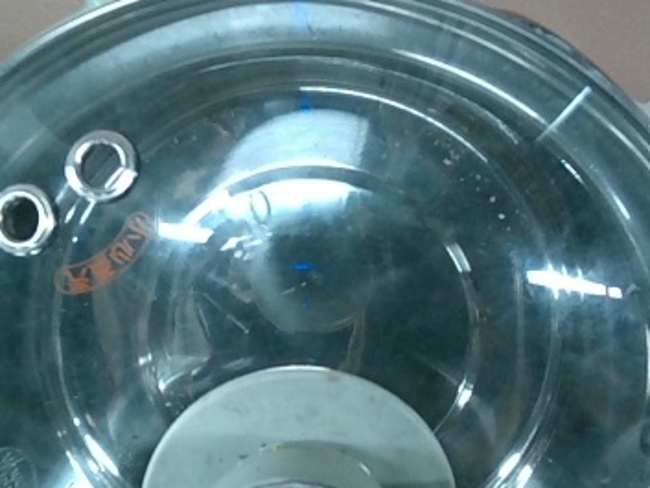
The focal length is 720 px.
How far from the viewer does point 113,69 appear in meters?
0.17

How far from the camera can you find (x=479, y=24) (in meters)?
0.16

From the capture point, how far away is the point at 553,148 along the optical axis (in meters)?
0.18

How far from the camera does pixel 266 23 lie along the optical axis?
166 millimetres

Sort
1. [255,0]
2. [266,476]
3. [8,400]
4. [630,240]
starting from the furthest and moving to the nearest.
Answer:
[8,400] > [630,240] > [255,0] > [266,476]

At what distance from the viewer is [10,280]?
0.637 ft

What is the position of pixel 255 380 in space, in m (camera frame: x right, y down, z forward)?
(-0.015, 0.029, 0.153)

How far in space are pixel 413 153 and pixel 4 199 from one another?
10.6cm

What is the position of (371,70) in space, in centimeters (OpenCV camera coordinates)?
(1.2, -4.3, 17.7)

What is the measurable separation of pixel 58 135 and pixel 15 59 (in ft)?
0.07

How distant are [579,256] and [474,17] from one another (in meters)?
0.07

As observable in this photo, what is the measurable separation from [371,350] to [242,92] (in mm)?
79

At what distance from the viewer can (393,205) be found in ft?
0.64

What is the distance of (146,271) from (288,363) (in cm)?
4.7

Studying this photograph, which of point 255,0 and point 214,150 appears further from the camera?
point 214,150

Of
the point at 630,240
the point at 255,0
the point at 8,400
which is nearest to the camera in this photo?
the point at 255,0

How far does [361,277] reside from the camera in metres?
0.20

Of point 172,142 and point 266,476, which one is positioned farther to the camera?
point 172,142

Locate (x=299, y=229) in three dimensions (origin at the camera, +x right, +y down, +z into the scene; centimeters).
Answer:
(-0.7, -0.4, 19.5)

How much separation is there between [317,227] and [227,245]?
0.03 m

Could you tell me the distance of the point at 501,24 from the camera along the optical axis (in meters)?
0.16

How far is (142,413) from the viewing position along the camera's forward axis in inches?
8.12
